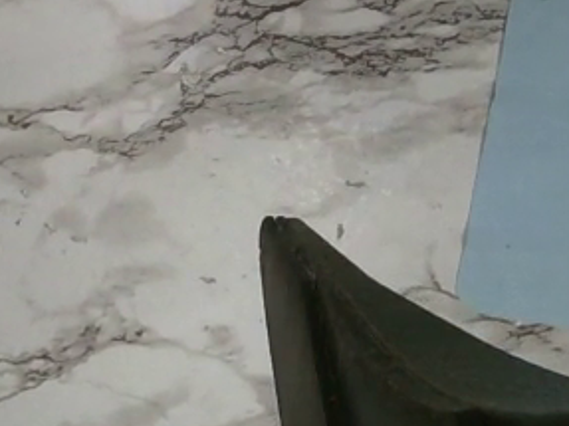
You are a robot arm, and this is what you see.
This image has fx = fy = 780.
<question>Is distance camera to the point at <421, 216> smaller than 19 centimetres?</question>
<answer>no</answer>
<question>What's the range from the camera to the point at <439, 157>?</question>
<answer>27.8 centimetres</answer>
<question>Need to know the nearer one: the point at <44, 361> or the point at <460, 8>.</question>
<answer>the point at <460, 8></answer>
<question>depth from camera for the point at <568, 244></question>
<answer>28.8 centimetres</answer>
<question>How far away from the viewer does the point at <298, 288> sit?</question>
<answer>11.6 centimetres</answer>
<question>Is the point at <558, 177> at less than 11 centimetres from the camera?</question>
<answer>no</answer>
